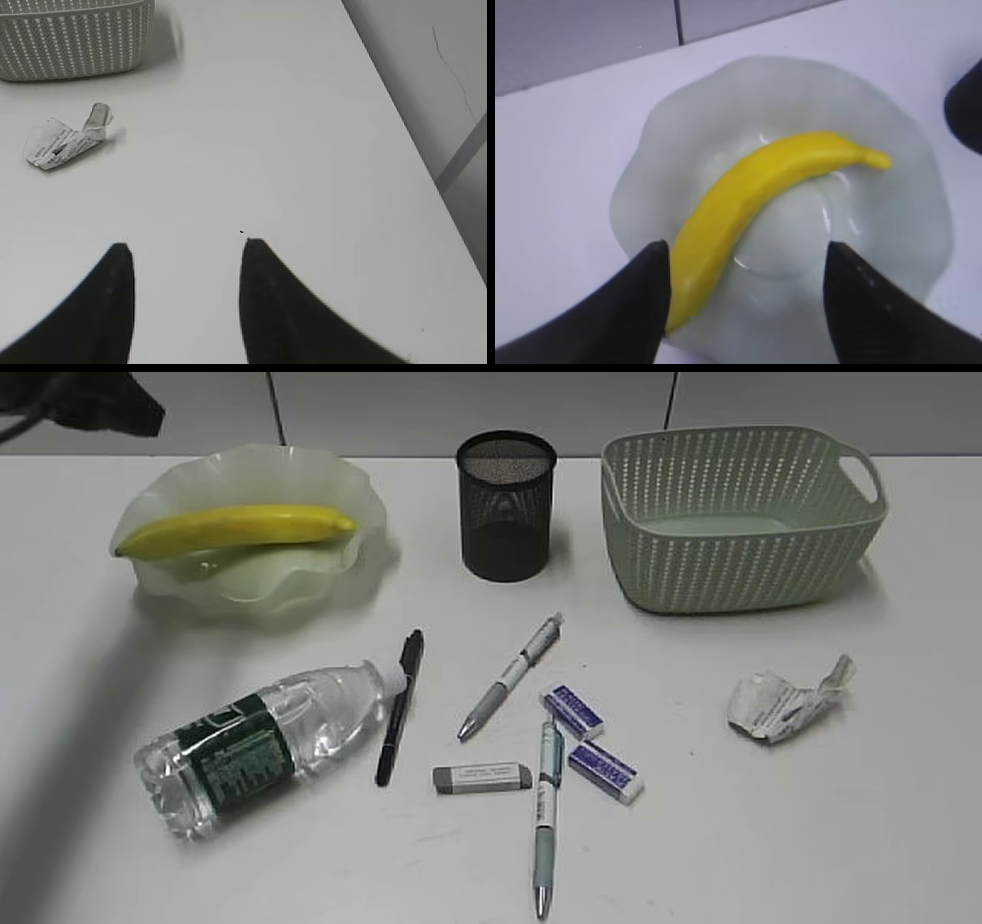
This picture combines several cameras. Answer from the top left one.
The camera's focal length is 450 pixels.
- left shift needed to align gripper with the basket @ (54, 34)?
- yes
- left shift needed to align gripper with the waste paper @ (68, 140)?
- yes
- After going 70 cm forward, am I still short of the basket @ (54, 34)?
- no
